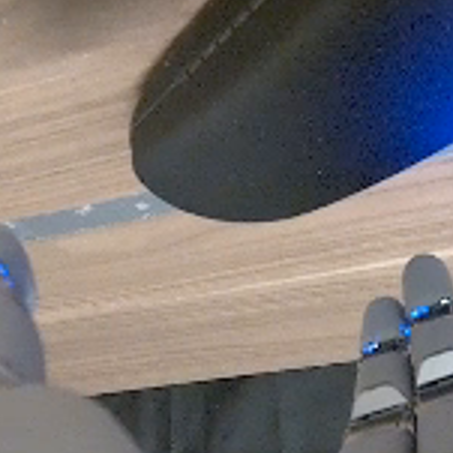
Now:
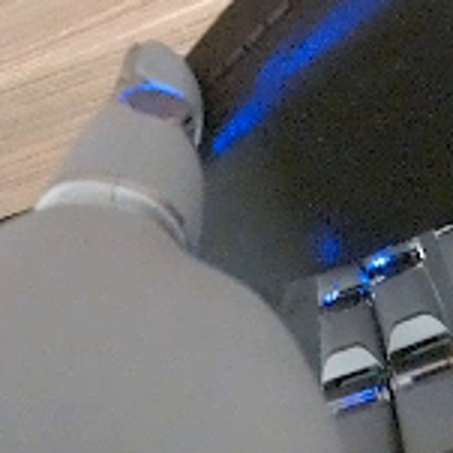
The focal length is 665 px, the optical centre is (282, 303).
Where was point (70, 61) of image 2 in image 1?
[154, 305]
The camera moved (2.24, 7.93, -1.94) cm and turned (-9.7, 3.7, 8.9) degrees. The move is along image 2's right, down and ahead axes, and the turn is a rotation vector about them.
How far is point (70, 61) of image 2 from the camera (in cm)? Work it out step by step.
In image 1: (154, 305)
Lens distortion: small, but non-square pixels can throw off triangulation
Depth ≈ 38.0 cm
